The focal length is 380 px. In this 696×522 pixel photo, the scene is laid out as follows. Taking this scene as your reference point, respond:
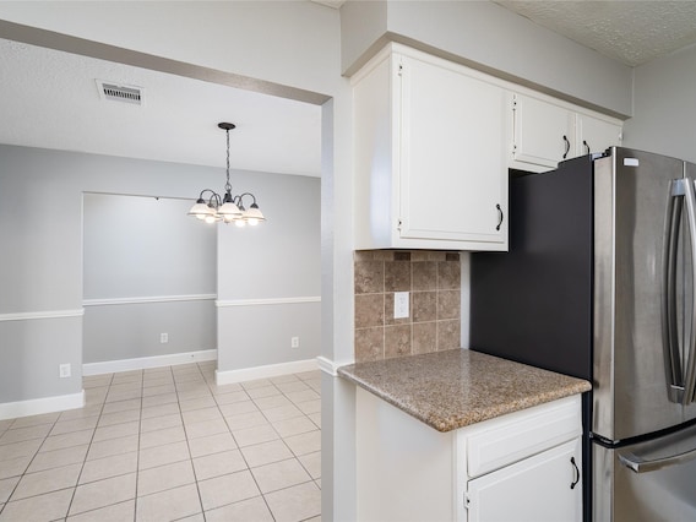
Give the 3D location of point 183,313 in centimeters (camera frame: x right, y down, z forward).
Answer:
(-228, 72, 538)

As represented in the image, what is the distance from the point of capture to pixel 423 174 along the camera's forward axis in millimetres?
1568

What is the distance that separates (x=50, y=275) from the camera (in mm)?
3735

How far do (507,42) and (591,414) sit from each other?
1666mm

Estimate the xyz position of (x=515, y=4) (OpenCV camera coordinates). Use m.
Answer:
(0.76, -1.17, 1.72)

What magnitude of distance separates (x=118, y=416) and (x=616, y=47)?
15.4ft

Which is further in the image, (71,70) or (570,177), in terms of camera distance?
(71,70)

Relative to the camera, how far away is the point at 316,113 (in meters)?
2.81

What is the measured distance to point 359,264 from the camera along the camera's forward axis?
182 cm

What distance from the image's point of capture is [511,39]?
1770 mm

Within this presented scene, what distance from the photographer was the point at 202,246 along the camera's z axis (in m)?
5.52

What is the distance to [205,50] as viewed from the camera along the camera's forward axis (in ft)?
4.84

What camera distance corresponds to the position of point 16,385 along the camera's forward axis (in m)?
3.62

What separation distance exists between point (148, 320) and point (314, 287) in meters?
2.25

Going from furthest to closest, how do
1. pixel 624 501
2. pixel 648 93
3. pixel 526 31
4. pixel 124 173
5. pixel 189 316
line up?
pixel 189 316 > pixel 124 173 > pixel 648 93 > pixel 526 31 > pixel 624 501

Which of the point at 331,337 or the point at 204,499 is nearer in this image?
the point at 331,337

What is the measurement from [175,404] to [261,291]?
152 cm

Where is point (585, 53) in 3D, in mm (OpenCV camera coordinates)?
(1281, -1121, 2028)

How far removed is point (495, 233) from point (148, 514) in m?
2.41

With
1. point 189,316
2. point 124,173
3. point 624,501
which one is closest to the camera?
point 624,501

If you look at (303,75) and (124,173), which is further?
(124,173)

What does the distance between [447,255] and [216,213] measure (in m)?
2.02

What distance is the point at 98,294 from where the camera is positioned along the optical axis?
4.95 m
